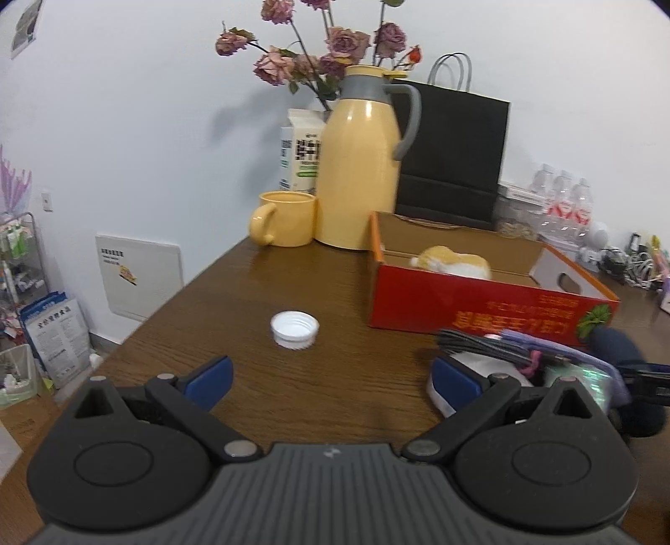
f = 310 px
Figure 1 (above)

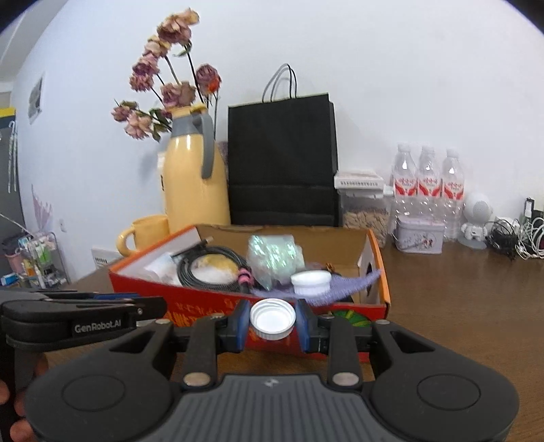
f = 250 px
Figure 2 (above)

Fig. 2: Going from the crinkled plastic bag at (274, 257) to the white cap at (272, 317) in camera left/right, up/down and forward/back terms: 0.1 inches left, 0.9 inches down and 5.6 inches back.
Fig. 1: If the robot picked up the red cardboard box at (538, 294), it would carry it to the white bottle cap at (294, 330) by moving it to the left in the frame.
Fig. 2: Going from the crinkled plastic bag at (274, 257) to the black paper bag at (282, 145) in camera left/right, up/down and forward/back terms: 0.7 inches right, 9.1 inches up and 10.2 inches forward.
